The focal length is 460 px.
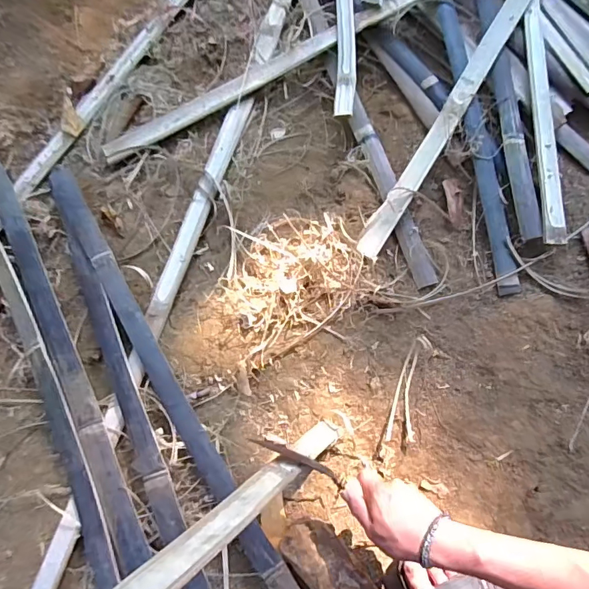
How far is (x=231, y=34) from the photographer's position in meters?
0.923

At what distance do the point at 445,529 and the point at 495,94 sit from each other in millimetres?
671

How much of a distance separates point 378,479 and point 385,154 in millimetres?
516

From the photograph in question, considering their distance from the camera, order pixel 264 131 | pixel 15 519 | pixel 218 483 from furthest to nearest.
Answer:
1. pixel 264 131
2. pixel 15 519
3. pixel 218 483

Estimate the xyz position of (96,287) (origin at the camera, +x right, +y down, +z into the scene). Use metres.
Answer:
(-0.283, -0.001, 0.748)

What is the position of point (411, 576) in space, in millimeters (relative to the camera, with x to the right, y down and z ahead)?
(146, 355, 514)

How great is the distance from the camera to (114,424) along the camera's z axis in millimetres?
671

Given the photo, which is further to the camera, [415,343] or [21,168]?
[21,168]

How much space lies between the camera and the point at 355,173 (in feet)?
2.529

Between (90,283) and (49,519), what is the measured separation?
0.339m

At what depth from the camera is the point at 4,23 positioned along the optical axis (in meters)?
1.007

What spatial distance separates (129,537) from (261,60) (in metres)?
0.772

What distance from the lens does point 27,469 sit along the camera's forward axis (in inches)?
27.28

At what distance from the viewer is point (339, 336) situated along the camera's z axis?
672mm

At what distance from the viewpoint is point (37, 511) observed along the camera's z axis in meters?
0.660

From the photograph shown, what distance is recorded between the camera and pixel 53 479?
67.6 centimetres

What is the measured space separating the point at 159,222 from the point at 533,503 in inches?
27.95

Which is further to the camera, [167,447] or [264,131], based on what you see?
[264,131]

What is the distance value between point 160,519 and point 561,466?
545 millimetres

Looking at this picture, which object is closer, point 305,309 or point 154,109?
point 305,309

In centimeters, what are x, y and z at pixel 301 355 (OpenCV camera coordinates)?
(1.4, 9.2, 67.1)

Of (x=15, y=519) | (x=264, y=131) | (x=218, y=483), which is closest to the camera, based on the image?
(x=218, y=483)

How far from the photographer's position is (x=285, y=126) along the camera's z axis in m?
0.832
